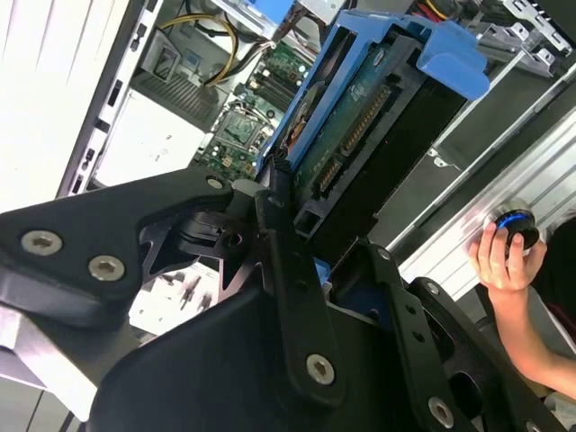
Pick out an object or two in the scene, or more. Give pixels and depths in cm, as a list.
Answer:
- disk (359, 118): 11.0 cm

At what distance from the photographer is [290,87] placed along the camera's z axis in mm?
452

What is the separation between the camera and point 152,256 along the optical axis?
95mm

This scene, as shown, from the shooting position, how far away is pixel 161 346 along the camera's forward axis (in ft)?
0.201

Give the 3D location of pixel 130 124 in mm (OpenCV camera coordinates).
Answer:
(-151, -87, 343)

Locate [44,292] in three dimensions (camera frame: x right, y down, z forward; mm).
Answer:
(-41, 13, 60)

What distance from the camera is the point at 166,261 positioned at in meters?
0.100

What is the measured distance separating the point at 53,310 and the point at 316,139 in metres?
0.107

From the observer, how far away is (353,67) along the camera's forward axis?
129 millimetres

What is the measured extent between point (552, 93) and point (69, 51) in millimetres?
548

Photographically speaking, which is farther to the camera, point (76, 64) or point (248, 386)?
point (76, 64)

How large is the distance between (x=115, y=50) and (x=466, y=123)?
0.375 meters

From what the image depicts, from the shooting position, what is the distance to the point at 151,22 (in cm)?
28.9

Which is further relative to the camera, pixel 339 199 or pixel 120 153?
pixel 120 153

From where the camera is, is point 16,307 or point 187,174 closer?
point 16,307

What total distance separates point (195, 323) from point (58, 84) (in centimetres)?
54.4

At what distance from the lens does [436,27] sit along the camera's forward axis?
0.324ft

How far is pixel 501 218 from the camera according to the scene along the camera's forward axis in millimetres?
551
